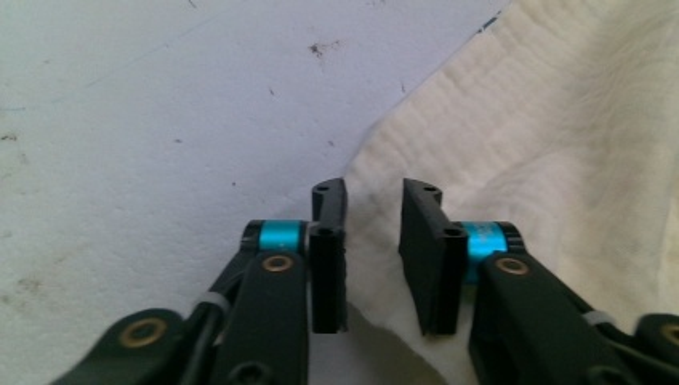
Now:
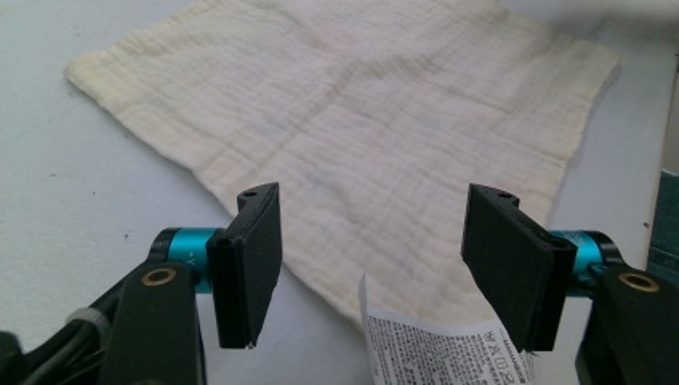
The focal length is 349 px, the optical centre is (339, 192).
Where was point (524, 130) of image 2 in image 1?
out of view
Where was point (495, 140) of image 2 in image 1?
out of view
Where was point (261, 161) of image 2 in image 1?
[457, 169]
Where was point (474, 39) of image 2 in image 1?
out of view
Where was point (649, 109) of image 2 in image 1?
out of view
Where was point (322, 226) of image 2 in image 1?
hidden
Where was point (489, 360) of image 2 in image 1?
out of view
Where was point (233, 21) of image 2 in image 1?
out of view
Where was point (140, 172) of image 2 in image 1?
[288, 153]
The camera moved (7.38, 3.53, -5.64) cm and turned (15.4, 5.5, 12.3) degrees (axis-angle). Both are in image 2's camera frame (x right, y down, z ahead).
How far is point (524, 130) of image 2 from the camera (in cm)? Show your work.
Match in image 1: out of view, so can't triangulate
Depth: about 21.4 cm
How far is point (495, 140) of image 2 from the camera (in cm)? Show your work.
Match in image 1: out of view, so can't triangulate
Depth: about 20.6 cm
